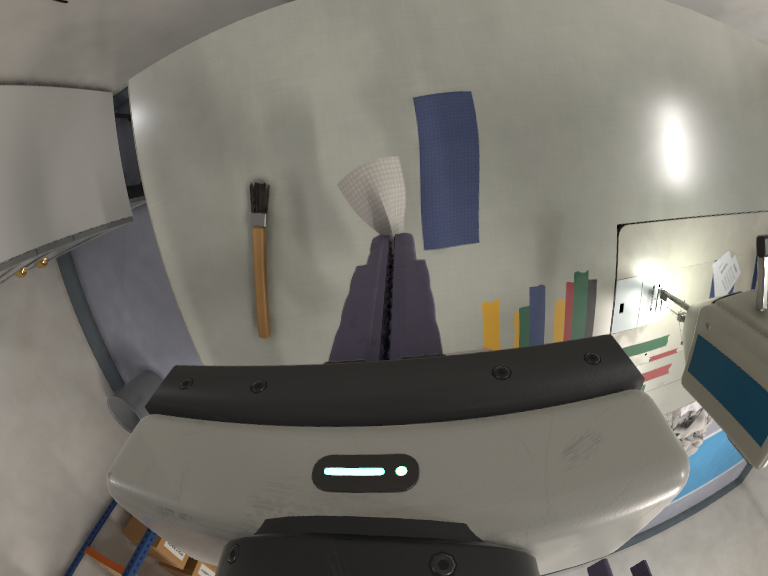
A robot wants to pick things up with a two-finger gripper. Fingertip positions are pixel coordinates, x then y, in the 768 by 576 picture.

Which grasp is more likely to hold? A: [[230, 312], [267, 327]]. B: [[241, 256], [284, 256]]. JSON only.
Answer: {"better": "B", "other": "finger_hits_object"}

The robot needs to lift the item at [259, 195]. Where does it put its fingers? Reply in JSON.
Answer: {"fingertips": [[246, 263], [278, 265]]}

